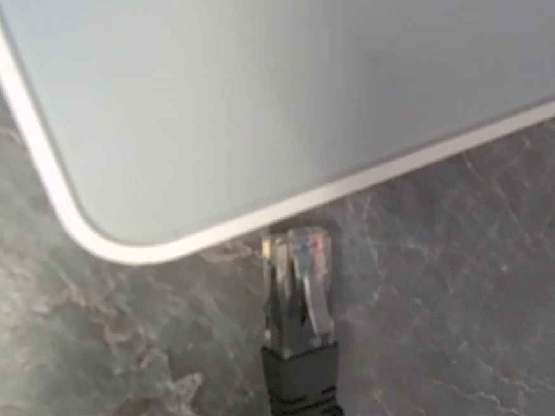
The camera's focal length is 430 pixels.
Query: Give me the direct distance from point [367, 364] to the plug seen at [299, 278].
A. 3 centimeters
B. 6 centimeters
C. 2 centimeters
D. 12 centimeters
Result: A.
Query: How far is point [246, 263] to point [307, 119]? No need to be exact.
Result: 3 centimeters
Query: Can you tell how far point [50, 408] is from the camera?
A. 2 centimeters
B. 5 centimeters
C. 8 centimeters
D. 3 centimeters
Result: C.
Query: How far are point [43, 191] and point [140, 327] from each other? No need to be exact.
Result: 3 centimeters
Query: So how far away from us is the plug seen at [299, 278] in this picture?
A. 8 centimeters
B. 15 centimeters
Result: A.
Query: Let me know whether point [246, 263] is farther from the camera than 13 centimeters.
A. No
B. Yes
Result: A.
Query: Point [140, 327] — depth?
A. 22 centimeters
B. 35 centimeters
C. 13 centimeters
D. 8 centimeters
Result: D.
